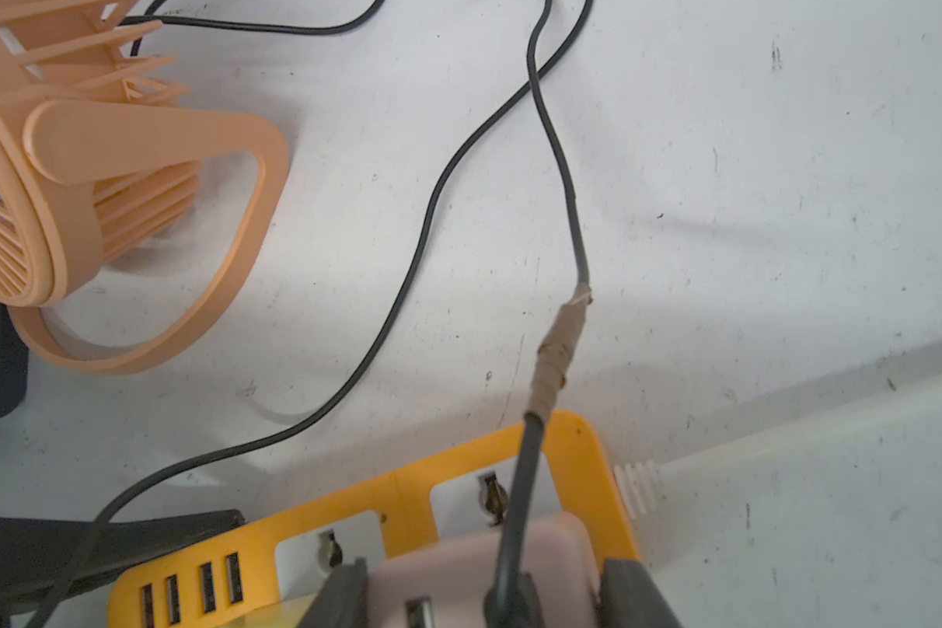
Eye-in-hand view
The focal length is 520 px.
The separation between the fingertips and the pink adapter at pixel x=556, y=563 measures 21 millimetres.
